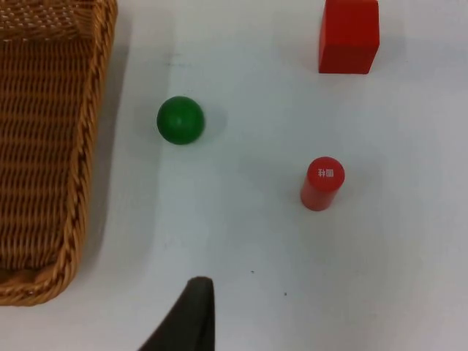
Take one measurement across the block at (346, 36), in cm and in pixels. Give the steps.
Physical span ≈ 5.2 cm
Edges: (320, 36), (379, 36)
Span in pixels = 379 − 320 = 59 px
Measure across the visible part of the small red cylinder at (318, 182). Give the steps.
Physical span ≈ 2.6 cm
Edges: (306, 176), (337, 191)
Span in pixels = √((337 − 306)² + (191 − 176)²) = 34 px
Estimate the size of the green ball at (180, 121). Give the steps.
Physical span ≈ 4.3 cm
Edges: (180, 96), (180, 144)
Span in pixels = 144 − 96 = 48 px
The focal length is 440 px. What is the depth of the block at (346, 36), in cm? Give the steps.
Depth = focal length × physical span ÷ span in pixels = 440 × 5.2 ÷ 59 = 38.8 cm
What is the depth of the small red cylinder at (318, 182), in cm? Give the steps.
Depth = focal length × physical span ÷ span in pixels = 440 × 2.6 ÷ 34 = 33.6 cm
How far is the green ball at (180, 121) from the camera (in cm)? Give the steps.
Depth = focal length × physical span ÷ span in pixels = 440 × 4.3 ÷ 48 = 39.4 cm
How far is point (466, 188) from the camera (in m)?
0.394
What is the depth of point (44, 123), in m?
0.433
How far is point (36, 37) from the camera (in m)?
0.463
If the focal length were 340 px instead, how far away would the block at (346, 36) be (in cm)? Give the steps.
Depth = focal length × physical span ÷ span in pixels = 340 × 5.2 ÷ 59 = 30.0 cm
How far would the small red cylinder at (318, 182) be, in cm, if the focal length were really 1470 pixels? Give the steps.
Depth = focal length × physical span ÷ span in pixels = 1470 × 2.6 ÷ 34 = 112.4 cm
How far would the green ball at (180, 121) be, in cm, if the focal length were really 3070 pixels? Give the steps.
Depth = focal length × physical span ÷ span in pixels = 3070 × 4.3 ÷ 48 = 275.0 cm
